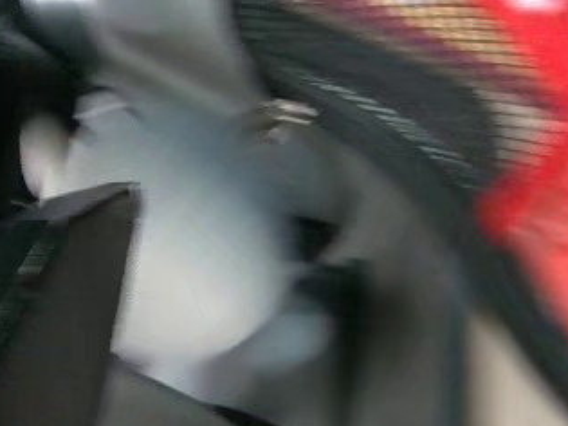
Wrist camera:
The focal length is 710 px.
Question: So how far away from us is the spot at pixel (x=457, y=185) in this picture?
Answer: 8.1 inches

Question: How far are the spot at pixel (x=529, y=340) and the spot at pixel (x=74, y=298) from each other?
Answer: 6.0 inches

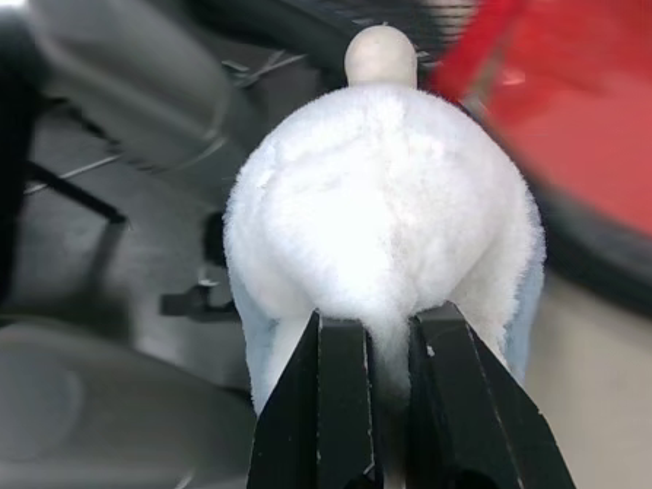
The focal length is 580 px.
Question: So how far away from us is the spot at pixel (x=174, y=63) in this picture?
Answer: 15.7 inches

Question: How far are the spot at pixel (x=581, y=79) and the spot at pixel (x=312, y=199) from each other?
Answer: 5.2 inches

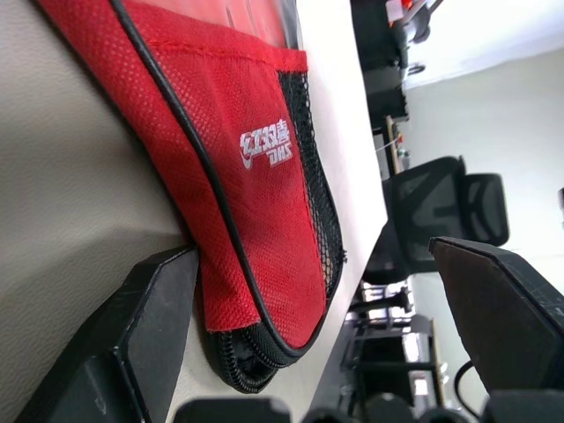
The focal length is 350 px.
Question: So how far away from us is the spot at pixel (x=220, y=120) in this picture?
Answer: 4.1 inches

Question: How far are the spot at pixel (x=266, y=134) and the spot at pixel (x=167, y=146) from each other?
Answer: 2.0 inches

